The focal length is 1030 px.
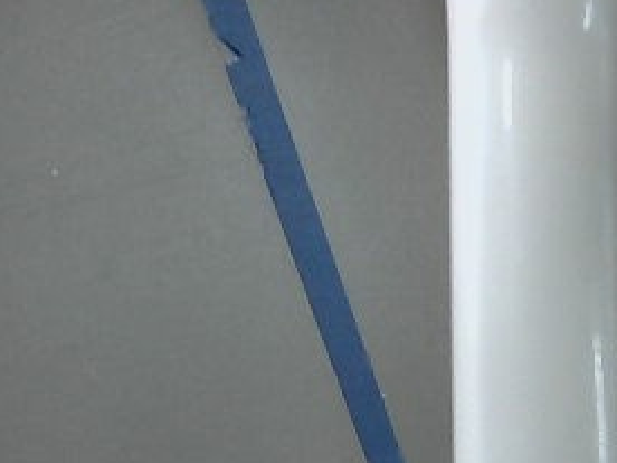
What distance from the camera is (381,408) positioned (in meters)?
0.28

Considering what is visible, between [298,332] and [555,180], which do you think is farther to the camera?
[298,332]

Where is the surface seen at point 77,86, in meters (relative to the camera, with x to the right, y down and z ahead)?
(-0.055, -0.035, 0.259)

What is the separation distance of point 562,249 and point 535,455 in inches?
1.06

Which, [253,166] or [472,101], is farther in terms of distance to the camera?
[253,166]

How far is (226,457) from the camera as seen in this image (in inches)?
11.29

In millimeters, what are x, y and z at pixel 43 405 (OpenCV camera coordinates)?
(-69, 46, 289)

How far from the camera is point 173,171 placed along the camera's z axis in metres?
0.26

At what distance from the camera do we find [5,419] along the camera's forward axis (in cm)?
29.1

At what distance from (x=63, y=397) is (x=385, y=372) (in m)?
0.09

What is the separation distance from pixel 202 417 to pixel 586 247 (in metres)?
0.17

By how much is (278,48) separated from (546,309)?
135 mm

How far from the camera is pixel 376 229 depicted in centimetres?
26.1

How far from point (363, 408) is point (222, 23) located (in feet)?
0.35

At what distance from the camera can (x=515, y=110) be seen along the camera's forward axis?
132 mm

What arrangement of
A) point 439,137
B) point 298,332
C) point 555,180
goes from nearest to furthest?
point 555,180
point 439,137
point 298,332

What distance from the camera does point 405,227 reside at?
0.26 metres

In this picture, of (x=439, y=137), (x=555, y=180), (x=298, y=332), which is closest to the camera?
(x=555, y=180)

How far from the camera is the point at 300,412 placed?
0.918 feet

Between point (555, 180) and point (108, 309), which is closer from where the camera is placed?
point (555, 180)

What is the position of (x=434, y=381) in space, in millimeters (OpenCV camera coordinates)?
(33, 40, 272)

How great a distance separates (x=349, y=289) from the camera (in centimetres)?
26.7
